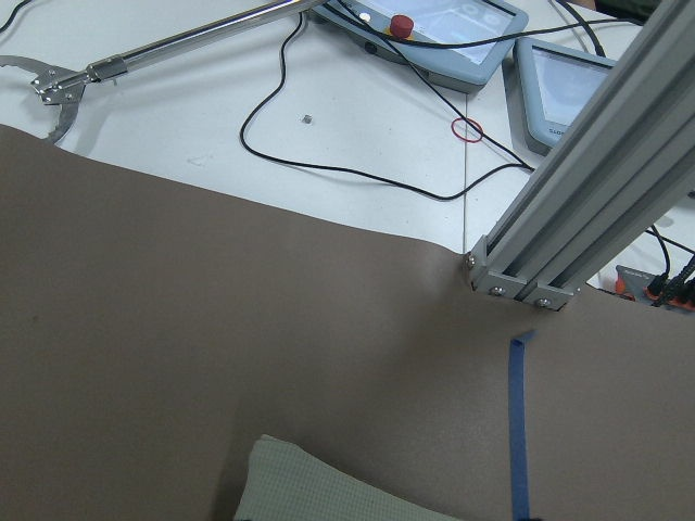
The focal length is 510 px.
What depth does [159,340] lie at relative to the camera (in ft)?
0.914

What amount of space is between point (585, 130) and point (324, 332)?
18.2cm

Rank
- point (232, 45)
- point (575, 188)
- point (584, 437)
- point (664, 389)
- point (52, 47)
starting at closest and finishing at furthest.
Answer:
point (575, 188), point (584, 437), point (664, 389), point (52, 47), point (232, 45)

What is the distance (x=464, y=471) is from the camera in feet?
0.909

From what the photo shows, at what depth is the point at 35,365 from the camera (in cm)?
25.7

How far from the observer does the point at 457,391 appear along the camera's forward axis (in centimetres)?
30.3

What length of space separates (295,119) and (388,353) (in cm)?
33.5

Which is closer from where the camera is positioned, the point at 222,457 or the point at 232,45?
the point at 222,457

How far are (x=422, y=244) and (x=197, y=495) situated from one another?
0.211 metres

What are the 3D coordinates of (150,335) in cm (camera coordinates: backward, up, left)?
(-27.9, -4.0, 10.9)

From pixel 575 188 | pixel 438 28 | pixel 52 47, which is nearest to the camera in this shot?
pixel 575 188

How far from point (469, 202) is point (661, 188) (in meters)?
0.282

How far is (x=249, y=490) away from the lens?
0.241m

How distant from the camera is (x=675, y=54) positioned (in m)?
0.212

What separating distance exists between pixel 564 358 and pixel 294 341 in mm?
178

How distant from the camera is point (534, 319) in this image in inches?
13.57

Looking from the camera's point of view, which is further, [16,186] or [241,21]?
[241,21]

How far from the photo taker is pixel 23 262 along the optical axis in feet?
0.937

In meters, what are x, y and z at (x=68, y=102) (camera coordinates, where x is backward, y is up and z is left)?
(-0.470, 0.150, 0.260)

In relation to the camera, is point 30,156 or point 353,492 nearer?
point 353,492

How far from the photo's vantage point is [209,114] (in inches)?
20.76

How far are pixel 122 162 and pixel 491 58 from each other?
47.4 cm

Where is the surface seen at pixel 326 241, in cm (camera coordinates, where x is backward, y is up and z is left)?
(-34.1, 1.5, 1.5)
